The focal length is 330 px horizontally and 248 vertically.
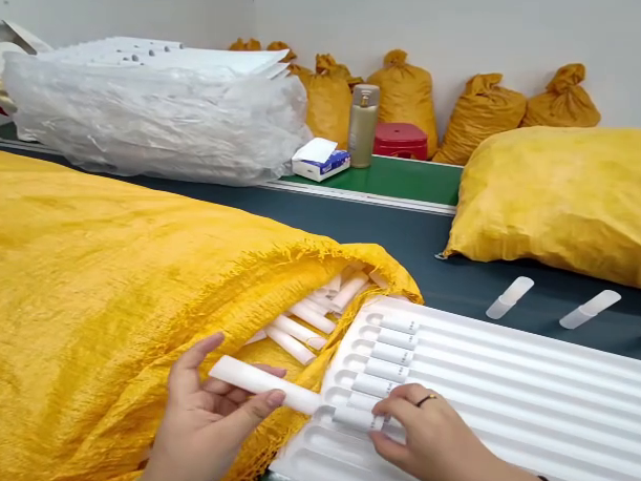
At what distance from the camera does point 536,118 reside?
2.070 metres

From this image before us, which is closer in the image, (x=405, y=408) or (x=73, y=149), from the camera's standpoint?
(x=405, y=408)

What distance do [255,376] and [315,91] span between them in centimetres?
194.2

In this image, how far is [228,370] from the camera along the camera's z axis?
24.0cm

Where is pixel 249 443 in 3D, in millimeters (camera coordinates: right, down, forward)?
(-68, 255, 280)

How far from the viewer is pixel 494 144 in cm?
69.0

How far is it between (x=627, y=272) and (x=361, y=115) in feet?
2.156

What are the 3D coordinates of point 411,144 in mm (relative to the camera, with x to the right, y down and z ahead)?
(455, -603, 1710)

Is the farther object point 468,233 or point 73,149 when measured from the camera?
point 73,149

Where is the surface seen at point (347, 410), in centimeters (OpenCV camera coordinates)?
(2.8, 23.5, 30.8)

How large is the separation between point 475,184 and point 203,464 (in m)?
0.644

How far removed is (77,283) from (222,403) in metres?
0.304

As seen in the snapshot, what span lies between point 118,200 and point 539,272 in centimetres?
73.2

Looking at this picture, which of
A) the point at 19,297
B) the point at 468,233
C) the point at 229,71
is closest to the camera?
the point at 19,297

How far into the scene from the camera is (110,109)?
663 mm

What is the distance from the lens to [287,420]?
0.308 m

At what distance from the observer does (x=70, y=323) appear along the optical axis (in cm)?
39.4

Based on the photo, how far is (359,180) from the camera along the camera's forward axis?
2.949 ft

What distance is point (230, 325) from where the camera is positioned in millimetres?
382

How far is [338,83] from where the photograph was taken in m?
1.862

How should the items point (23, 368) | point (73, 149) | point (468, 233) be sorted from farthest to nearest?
point (73, 149), point (468, 233), point (23, 368)

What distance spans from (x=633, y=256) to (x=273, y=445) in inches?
23.65

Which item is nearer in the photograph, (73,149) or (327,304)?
(327,304)
